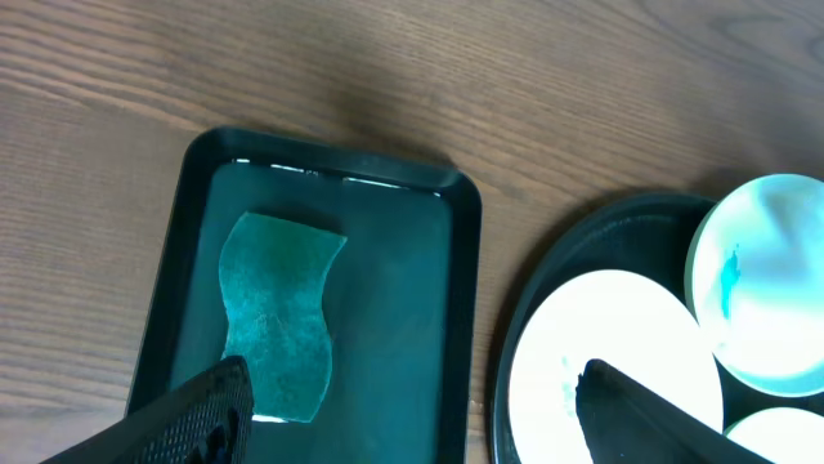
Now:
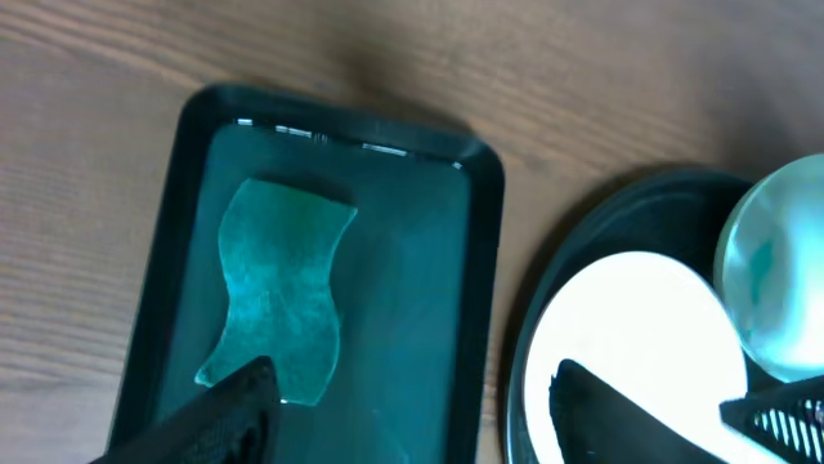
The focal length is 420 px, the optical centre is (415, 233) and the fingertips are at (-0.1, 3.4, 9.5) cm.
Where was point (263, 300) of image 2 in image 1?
[260, 323]
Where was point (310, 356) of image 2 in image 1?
[305, 375]
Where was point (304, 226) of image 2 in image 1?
[297, 254]
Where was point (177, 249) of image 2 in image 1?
[180, 279]
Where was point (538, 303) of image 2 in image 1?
[519, 320]
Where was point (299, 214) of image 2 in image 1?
[292, 244]
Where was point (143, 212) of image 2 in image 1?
[149, 246]
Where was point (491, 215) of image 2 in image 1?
[470, 240]
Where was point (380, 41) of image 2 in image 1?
[366, 85]
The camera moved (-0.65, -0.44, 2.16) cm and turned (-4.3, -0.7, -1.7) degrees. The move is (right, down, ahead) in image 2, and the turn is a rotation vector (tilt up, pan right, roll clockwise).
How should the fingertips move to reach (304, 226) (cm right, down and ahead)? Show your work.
In image 1: (297, 254)
Lens distortion: small
Without the rotation = (297, 254) rotated by (4.3, 0.7, 1.7) degrees = (302, 219)
Disparity in y = 219 - 226 = -7 px, too small to triangulate
Estimated depth: about 23.5 cm
Right of the camera = (x - centre x) * depth / focal length = (304 - 415) * 23.5 / 420 = -6.2 cm
Down from the camera = (y - centre y) * depth / focal length = (226 - 233) * 23.5 / 420 = -0.4 cm
Offset = (right, down, depth) - fingertips = (-6.2, -0.4, 23.5) - (-0.1, 3.4, 9.5) = (-6.1, -3.8, 14.0) cm
Between the fingers? no
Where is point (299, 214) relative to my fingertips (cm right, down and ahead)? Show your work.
In image 1: (292, 244)
Lens distortion: small
Without the rotation = (292, 244) rotated by (4.3, 0.7, 1.7) degrees = (298, 209)
Disparity in y = 209 - 214 = -5 px, too small to triangulate
Estimated depth: about 23.5 cm
Right of the camera = (x - centre x) * depth / focal length = (299 - 415) * 23.5 / 420 = -6.5 cm
Down from the camera = (y - centre y) * depth / focal length = (214 - 233) * 23.5 / 420 = -1.1 cm
Offset = (right, down, depth) - fingertips = (-6.5, -1.1, 23.5) - (-0.1, 3.4, 9.5) = (-6.4, -4.5, 14.0) cm
Between the fingers? no
